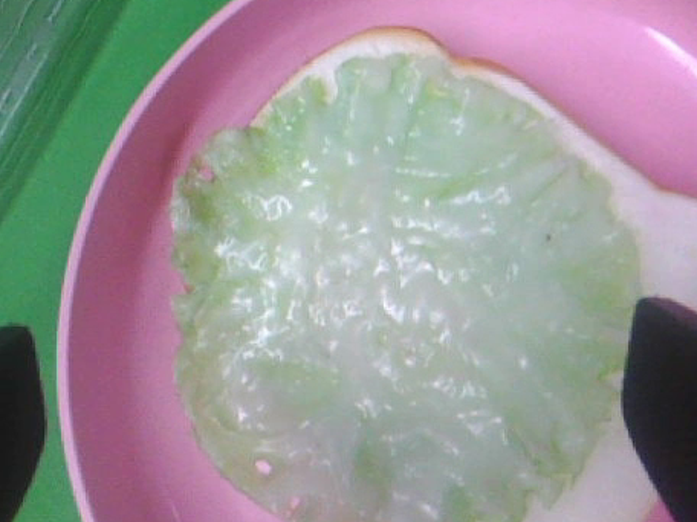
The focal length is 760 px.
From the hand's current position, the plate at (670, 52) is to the right.
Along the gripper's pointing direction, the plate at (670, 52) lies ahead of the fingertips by 9.3 cm.
